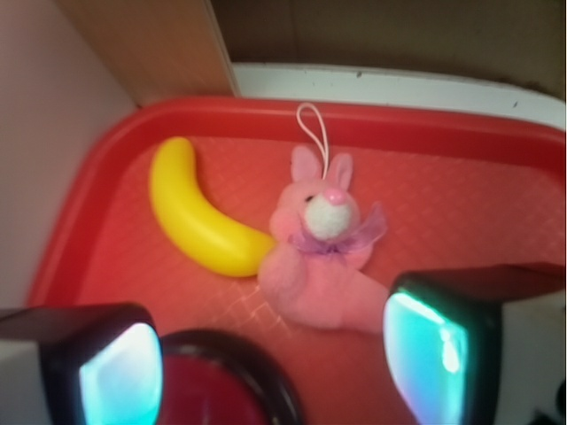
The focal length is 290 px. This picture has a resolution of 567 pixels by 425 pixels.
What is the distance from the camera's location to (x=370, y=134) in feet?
0.486

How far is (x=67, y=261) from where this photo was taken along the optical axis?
0.144m

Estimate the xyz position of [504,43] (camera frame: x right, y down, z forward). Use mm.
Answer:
(132, -97, 147)

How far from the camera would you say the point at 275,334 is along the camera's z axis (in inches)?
5.03

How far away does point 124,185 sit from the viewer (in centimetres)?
16.7

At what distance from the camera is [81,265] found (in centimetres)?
14.9

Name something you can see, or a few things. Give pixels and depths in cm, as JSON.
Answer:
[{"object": "pink plush toy", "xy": [323, 252], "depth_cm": 11.6}, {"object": "yellow banana toy", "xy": [195, 212], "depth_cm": 13.6}]

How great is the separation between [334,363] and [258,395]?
0.038 meters

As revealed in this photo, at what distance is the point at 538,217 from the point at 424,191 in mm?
55

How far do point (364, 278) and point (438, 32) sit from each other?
0.147m

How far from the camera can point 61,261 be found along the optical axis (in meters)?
0.141

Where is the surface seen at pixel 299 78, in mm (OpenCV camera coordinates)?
(19, -88, 184)

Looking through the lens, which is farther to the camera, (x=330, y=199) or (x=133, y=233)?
(x=133, y=233)

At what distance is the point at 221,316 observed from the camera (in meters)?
0.133

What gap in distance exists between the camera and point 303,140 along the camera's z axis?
158mm

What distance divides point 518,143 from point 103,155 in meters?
0.215
